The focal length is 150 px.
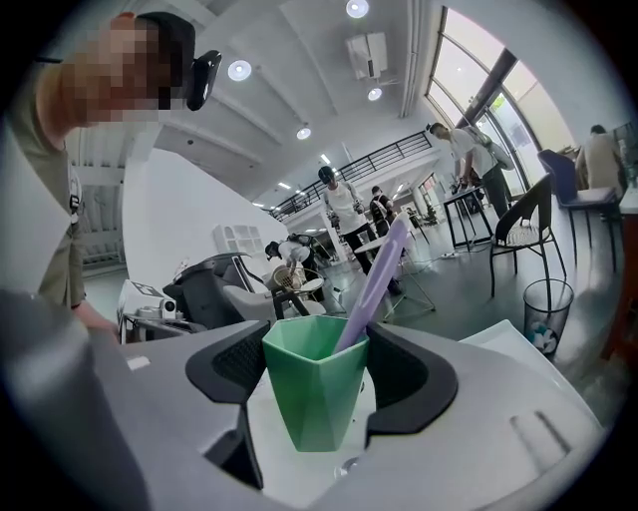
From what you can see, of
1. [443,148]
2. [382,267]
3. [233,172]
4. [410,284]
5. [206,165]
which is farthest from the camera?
[233,172]

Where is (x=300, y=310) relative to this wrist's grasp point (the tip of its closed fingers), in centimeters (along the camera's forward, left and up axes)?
(65.9, 9.3, -25.6)

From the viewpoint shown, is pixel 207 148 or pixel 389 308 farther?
pixel 207 148

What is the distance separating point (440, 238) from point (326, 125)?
223.18 inches

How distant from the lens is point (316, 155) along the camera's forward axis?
5575mm

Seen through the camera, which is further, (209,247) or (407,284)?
(209,247)

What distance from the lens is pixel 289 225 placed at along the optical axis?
21.571 feet

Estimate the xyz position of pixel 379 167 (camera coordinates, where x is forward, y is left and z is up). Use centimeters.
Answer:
(499.6, -222.6, 316.6)

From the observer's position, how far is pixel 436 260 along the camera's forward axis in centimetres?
185.3

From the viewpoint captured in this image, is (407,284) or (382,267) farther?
(407,284)

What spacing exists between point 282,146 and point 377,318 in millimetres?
6904

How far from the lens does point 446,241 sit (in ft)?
8.168

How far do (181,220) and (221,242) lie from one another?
30.81 inches

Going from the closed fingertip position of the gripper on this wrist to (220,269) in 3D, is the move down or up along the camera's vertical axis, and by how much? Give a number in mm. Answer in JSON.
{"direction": "down", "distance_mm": 87}

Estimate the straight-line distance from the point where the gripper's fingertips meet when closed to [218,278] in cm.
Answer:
121.4

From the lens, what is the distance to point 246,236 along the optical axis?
2.957 metres

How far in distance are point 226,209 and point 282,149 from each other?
4358 mm

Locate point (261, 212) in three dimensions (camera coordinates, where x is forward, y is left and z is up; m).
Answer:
(3.996, 1.608, 1.119)

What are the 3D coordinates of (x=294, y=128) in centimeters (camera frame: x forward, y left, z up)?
(488.3, 96.5, 481.4)

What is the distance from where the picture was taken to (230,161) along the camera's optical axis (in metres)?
5.012

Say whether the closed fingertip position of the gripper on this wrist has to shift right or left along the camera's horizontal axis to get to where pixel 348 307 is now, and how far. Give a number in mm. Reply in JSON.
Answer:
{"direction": "right", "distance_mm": 358}

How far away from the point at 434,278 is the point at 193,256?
3332mm

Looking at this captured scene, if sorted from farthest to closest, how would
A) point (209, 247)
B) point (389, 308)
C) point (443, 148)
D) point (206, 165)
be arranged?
1. point (206, 165)
2. point (443, 148)
3. point (209, 247)
4. point (389, 308)

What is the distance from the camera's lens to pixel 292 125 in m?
4.723

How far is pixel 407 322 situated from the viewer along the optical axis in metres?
1.012

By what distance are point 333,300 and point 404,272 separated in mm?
1128

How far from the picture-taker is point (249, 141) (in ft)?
15.190
